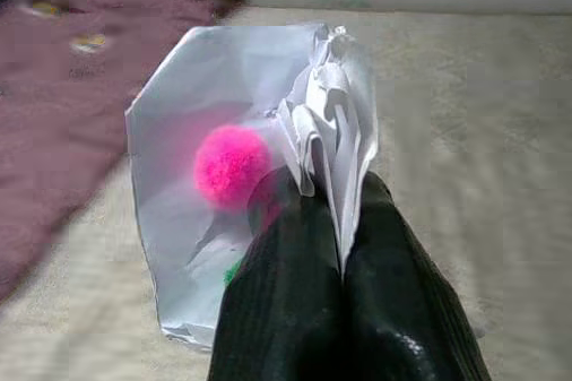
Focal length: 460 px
the pink pompom located at x=232, y=158 to the plastic bag located at x=289, y=83 straight line - 2.4 cm
the plastic bag camera range - 11.5 cm
camera-to-pink pompom distance - 10.8 cm
the pink pompom est. width - 1.7 cm
